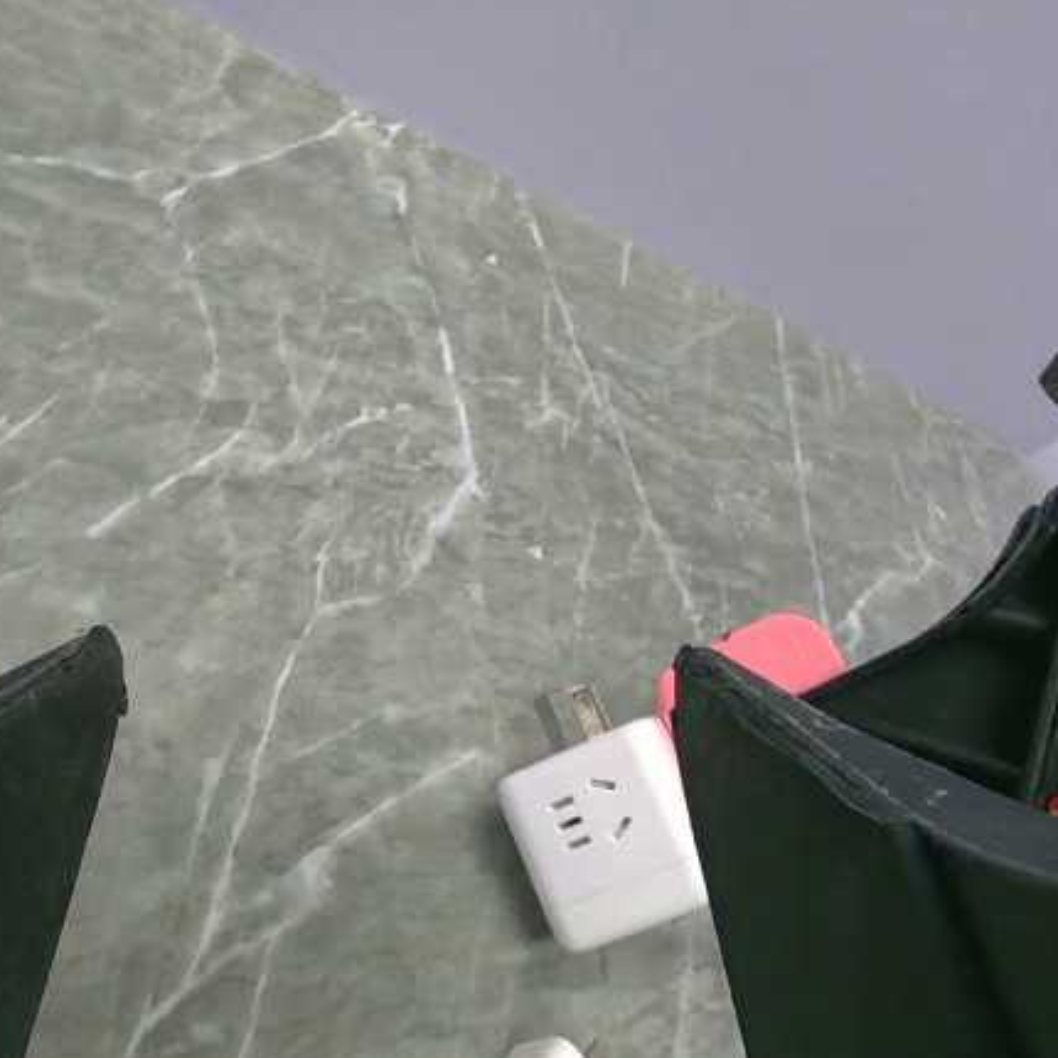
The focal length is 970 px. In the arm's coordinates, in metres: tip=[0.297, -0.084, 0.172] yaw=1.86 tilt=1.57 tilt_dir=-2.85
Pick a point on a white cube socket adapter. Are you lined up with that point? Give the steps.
White cube socket adapter: at (596, 813)
Going straight down, the gripper lands at: (91, 932)
Offset right in the image ≈ 0.129 m
Offset up in the image ≈ 0.044 m
Image right, in the arm's axes = (cos(yaw), sin(yaw)) = (cos(1.86), sin(1.86)) = (-0.285, 0.958)
Image up, in the arm's axes = (-sin(yaw), cos(yaw)) = (-0.958, -0.285)
Move = offset right × image right + offset up × image up = 0.129 × (-0.285, 0.958) + 0.044 × (-0.958, -0.285) = (-0.079, 0.111) m
Goal = tip + move = (0.297, -0.084) + (-0.079, 0.111) = (0.218, 0.027) m
Distance to move = √((-0.079)² + 0.111²) = 0.136 m
Lined up (within 0.02 m)? 0.136 ≥ 0.02, so no
